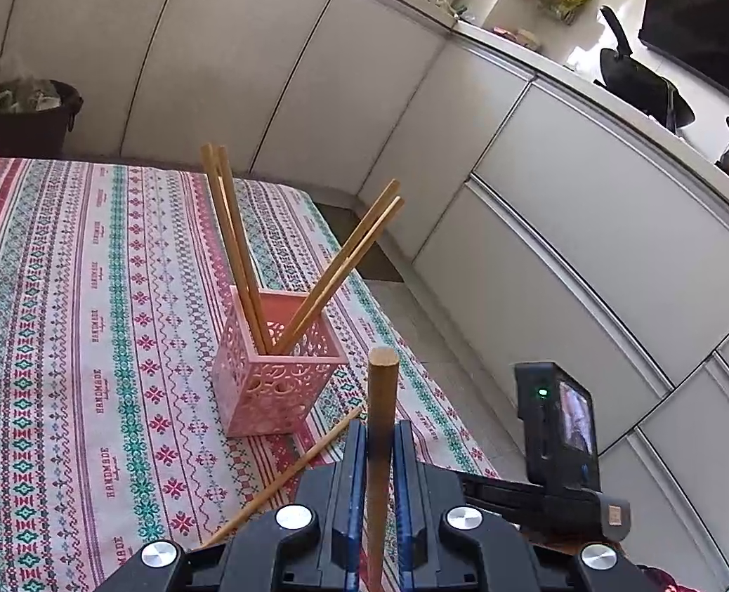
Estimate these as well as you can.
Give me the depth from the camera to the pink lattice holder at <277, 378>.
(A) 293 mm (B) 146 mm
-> (A) 293 mm
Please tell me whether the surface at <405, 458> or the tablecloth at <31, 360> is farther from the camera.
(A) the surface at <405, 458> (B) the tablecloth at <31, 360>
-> (B) the tablecloth at <31, 360>
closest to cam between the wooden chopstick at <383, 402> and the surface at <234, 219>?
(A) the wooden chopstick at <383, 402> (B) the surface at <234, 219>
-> (A) the wooden chopstick at <383, 402>
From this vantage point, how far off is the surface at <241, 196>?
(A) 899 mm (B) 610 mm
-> (B) 610 mm
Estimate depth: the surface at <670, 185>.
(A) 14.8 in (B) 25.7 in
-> (B) 25.7 in
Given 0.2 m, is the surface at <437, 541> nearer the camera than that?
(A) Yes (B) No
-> (A) Yes
